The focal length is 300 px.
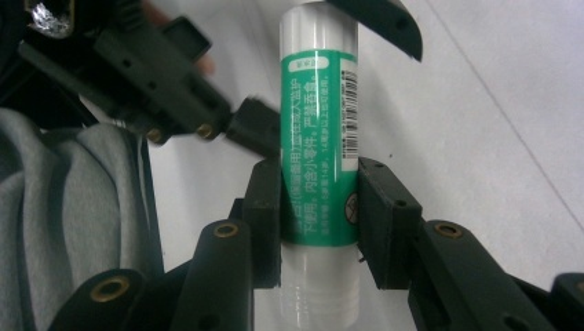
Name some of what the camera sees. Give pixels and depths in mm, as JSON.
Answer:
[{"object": "green-and-white glue stick", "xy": [317, 131], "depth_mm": 76}]

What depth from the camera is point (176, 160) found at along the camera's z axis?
0.203m

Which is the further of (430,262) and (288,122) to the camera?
(288,122)

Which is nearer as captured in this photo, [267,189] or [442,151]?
[267,189]

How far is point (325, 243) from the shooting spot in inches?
3.10

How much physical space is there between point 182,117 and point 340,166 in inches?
2.64

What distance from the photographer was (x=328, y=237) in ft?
0.258

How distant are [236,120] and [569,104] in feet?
0.414

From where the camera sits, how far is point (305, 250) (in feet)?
0.264

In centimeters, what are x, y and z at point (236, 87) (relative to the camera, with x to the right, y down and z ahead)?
(-3.5, -5.0, 19.1)

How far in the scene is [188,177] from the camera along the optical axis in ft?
0.640

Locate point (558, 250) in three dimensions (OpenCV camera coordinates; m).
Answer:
(0.094, 0.030, 0.105)

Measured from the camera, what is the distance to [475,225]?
11.8 cm

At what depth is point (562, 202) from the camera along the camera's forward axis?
0.107m

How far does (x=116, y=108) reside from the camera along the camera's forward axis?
0.115m

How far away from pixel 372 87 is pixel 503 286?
0.115m

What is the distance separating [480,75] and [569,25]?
34 mm

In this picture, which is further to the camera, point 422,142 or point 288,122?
point 422,142
